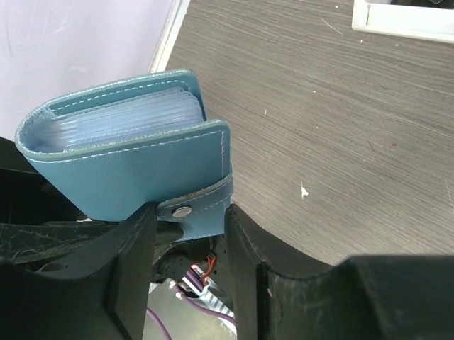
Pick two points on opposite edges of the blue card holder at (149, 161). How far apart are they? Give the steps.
Actual span: about 6.9 cm
Edge pixels: (46, 178), (229, 146)
Span in pixels = sqrt((229 - 46)^2 + (178 - 146)^2) = 186 px
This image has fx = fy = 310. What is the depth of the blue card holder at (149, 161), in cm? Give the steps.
Distance = focal length * actual span / span in pixels = 310 * 6.9 / 186 = 11.5 cm
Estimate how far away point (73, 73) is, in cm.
53.6
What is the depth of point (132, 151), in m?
0.109
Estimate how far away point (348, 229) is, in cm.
35.9
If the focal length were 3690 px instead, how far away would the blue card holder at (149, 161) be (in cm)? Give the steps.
Distance = focal length * actual span / span in pixels = 3690 * 6.9 / 186 = 136.9 cm
